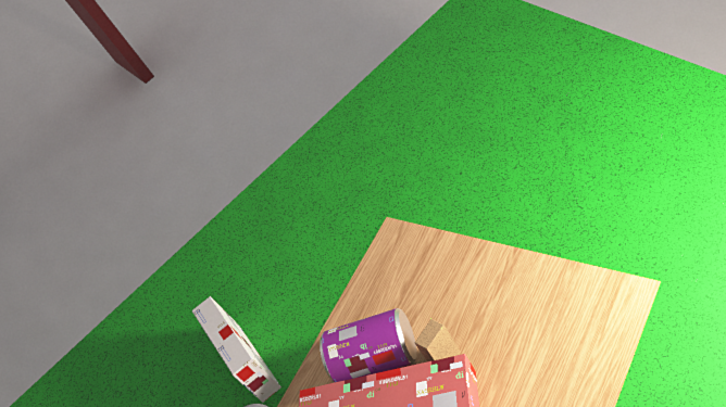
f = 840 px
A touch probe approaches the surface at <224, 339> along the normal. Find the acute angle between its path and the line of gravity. ~0°
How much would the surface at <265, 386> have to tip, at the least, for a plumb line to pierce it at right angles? ~90°
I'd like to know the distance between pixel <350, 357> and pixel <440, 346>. ~11.7 cm
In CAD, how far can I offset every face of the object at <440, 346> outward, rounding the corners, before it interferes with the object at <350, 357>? ~1.7 cm
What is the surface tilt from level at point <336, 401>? ~0°
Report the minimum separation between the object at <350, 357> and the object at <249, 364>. ~8.7 cm
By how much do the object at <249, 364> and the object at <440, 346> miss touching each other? ~21.7 cm
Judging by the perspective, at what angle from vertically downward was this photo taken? ~44°
